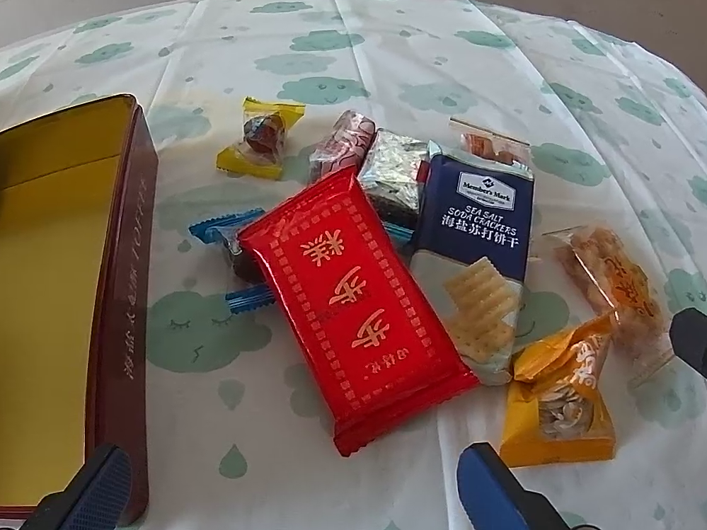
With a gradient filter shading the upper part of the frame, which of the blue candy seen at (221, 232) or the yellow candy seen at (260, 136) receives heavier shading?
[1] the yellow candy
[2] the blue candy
[1]

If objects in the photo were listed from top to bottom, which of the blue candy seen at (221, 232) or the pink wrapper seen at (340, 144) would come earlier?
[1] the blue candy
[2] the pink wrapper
[2]

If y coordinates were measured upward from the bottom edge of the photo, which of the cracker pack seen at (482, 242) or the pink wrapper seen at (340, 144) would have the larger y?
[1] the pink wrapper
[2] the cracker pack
[1]

